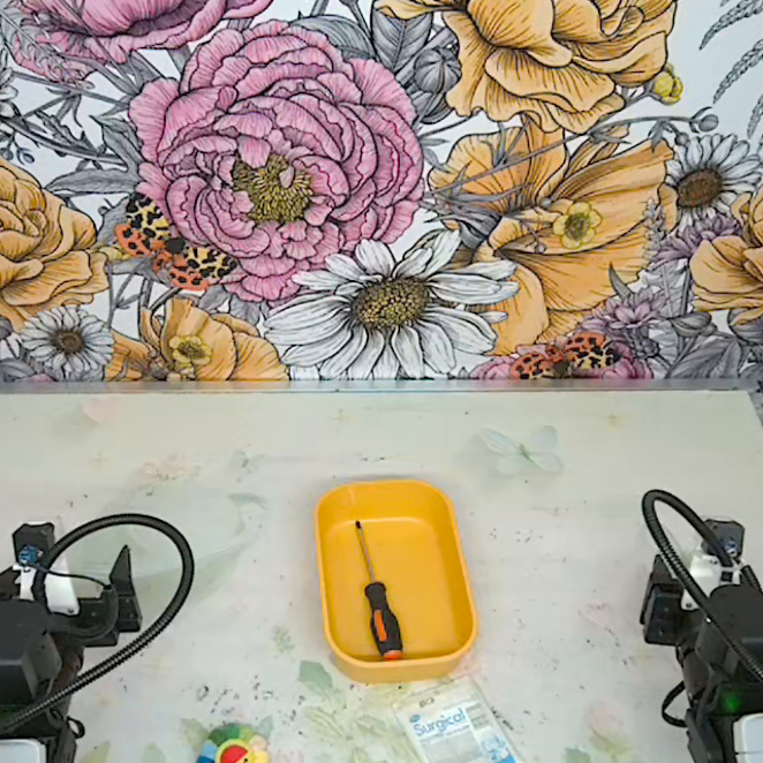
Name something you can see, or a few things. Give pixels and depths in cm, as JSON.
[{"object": "black orange screwdriver", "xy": [385, 628], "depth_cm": 95.9}, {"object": "colourful round fidget toy", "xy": [232, 761], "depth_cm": 88.1}, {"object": "blue white sachet packet", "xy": [461, 748], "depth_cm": 90.5}, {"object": "yellow plastic bin", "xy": [415, 537], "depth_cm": 107.6}]
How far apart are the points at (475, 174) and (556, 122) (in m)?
0.104
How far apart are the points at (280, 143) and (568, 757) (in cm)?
74.0
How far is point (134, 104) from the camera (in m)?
0.965
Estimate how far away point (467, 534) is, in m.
1.094
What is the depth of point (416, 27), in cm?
90.6
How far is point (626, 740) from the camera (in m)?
0.910
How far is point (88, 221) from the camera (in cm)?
107.5
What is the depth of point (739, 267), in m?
1.138
